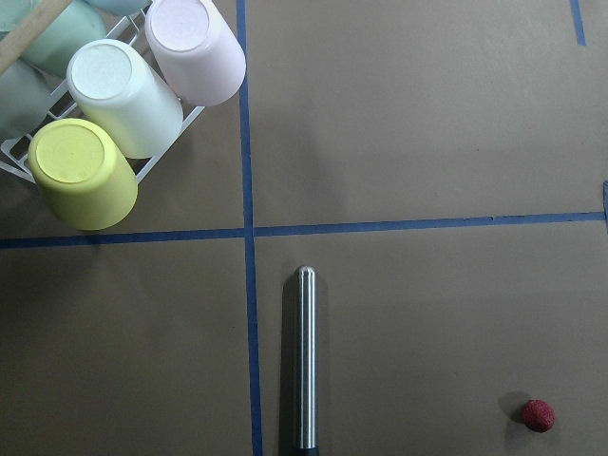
Query: farther from camera: point x=161, y=367 than point x=362, y=16?
Result: no
Query: How far off is point x=518, y=280 from whoever took this picture, in m? Tell me briefly.
Result: Approximately 0.474 m.
Query: Checking: how far is point x=572, y=18 from my camera right now, in m? Tell me briefly.
Result: Around 0.526 m.
